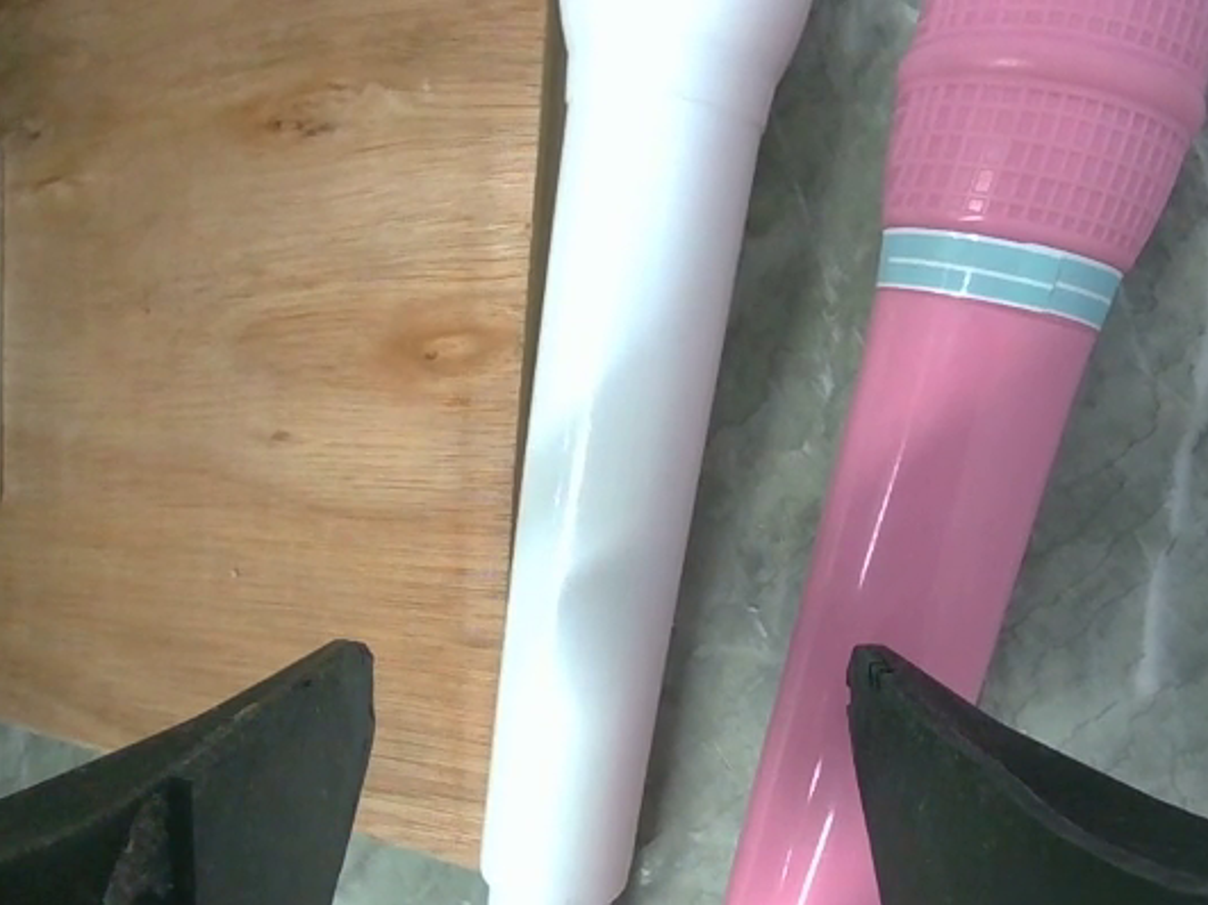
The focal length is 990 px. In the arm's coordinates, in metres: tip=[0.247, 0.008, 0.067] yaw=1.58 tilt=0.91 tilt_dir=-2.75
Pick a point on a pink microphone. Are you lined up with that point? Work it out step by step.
Pink microphone: at (1049, 108)
Where the gripper would land if lowered vertically: (742, 614)
Error right in the image ≈ 0.061 m
Error up in the image ≈ 0.076 m
Image right, in the arm's axes = (cos(yaw), sin(yaw)) = (cos(1.58), sin(1.58)) = (-0.009, 1.000)
Image up, in the arm's axes = (-sin(yaw), cos(yaw)) = (-1.000, -0.009)
Move = error right * image right + error up * image up = 0.061 * (-0.009, 1.000) + 0.076 * (-1.000, -0.009) = (-0.077, 0.060) m
Target = tip + move = (0.247, 0.008) + (-0.077, 0.060) = (0.170, 0.068) m
Distance to move = sqrt((-0.077)^2 + 0.060^2) = 0.098 m
Lined up (within 0.02 m)? 0.098 >= 0.02, so no
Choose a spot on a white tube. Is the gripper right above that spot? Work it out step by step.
White tube: at (676, 57)
Where the gripper would land if lowered vertically: (742, 614)
Error right in the image ≈ 0.003 m
Error up in the image ≈ 0.096 m
Image right, in the arm's axes = (cos(yaw), sin(yaw)) = (cos(1.58), sin(1.58)) = (-0.009, 1.000)
Image up, in the arm's axes = (-sin(yaw), cos(yaw)) = (-1.000, -0.009)
Move = error right * image right + error up * image up = 0.003 * (-0.009, 1.000) + 0.096 * (-1.000, -0.009) = (-0.096, 0.002) m
Target = tip + move = (0.247, 0.008) + (-0.096, 0.002) = (0.151, 0.010) m
Distance to move = sqrt((-0.096)^2 + 0.002^2) = 0.096 m
Lined up (within 0.02 m)? 0.096 >= 0.02, so no
